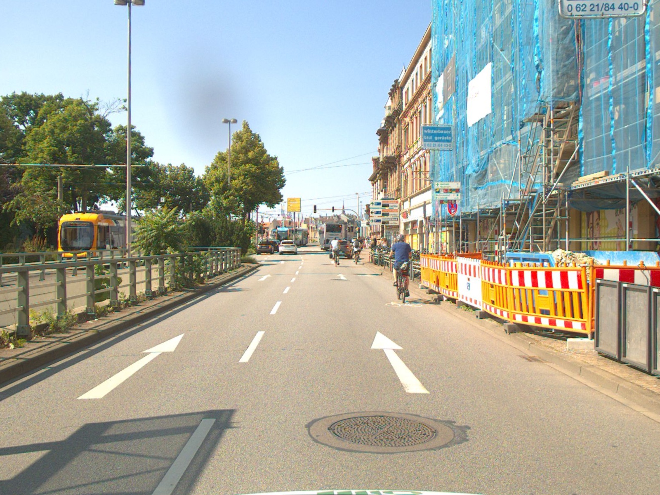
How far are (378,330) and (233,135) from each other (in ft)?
206

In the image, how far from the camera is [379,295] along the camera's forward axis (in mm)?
20072

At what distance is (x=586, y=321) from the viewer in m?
9.54

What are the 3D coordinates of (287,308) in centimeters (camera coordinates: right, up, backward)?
(-102, -139, -1592)

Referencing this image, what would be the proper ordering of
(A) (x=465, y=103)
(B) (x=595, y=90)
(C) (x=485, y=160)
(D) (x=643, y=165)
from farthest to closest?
(A) (x=465, y=103)
(C) (x=485, y=160)
(B) (x=595, y=90)
(D) (x=643, y=165)

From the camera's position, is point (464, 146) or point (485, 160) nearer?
point (485, 160)

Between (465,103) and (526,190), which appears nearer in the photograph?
(526,190)

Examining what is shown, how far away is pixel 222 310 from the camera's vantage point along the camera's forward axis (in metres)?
15.7

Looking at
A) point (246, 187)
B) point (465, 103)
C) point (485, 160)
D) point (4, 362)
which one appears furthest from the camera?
point (246, 187)

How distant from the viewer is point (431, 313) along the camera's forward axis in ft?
50.1

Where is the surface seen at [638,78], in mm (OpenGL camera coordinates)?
(6083, 3185, -13090)

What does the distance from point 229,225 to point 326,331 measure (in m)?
34.2

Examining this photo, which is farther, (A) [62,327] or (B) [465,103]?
(B) [465,103]

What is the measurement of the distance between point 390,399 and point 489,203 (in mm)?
18589

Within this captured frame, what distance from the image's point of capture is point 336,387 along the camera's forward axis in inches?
287

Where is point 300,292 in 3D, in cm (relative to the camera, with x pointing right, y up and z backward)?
(-93, -134, -2061)

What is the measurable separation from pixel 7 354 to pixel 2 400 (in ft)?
7.34

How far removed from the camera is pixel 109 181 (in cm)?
7283

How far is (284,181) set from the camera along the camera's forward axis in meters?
74.1

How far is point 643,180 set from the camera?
42.4 feet

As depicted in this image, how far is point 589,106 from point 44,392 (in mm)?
13213

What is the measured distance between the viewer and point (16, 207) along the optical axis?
1886 inches

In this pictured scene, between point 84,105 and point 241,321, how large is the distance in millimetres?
60751
